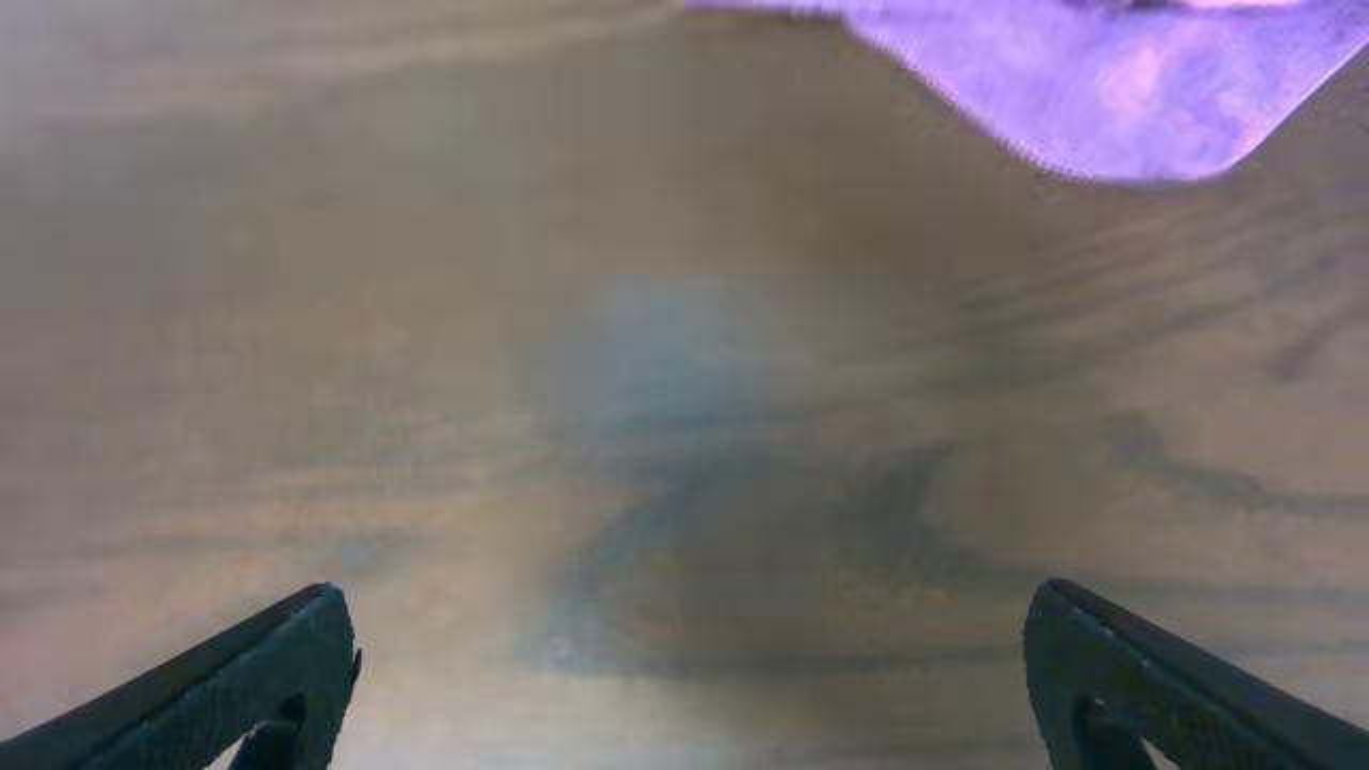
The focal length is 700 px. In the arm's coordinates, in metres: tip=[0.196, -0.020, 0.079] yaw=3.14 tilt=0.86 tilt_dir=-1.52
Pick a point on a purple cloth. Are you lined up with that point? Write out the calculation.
Purple cloth: pixel (1124, 95)
Where the gripper would land if lowered vertically: (701, 665)
Gap right in the picture ≈ 0.143 m
Gap up in the picture ≈ 0.176 m
Picture right, in the arm's axes = (cos(yaw), sin(yaw)) = (cos(3.14), sin(3.14)) = (-1.000, 0.002)
Picture up, in the arm's axes = (-sin(yaw), cos(yaw)) = (-0.002, -1.000)
Move = gap right × picture right + gap up × picture up = 0.143 × (-1.000, 0.002) + 0.176 × (-0.002, -1.000) = (-0.143, -0.176) m
Target = tip + move = (0.196, -0.020) + (-0.143, -0.176) = (0.053, -0.196) m
Length of the move = √((-0.143)² + (-0.176)²) = 0.227 m
Lined up (within 0.02 m)? 0.227 ≥ 0.02, so no
